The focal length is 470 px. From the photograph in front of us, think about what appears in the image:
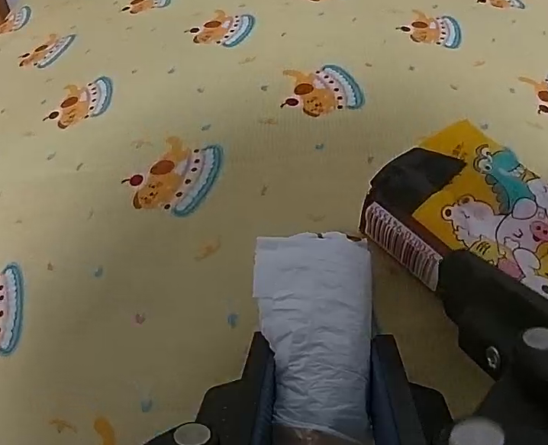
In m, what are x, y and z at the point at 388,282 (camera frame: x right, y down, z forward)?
(0.035, 0.018, 0.140)

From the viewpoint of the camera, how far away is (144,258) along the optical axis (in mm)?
153

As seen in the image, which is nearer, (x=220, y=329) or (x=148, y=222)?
(x=220, y=329)

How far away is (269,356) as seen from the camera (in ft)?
0.349

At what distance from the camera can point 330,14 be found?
250 millimetres

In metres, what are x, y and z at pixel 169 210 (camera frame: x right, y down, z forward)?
(-0.037, -0.004, 0.166)

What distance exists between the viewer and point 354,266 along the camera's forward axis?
12.2cm

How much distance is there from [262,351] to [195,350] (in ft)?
0.104

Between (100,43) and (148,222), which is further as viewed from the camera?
(100,43)

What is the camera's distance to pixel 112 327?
0.138 metres

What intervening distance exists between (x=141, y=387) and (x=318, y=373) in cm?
5.5

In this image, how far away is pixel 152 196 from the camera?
0.171 meters

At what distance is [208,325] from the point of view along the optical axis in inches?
5.38

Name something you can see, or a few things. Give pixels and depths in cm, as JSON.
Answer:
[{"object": "table", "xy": [131, 90], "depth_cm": 21.6}]

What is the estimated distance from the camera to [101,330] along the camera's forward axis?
0.138 meters

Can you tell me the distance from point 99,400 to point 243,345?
4.6 cm

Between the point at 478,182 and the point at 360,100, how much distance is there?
8.2cm

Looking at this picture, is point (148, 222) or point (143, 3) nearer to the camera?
point (148, 222)
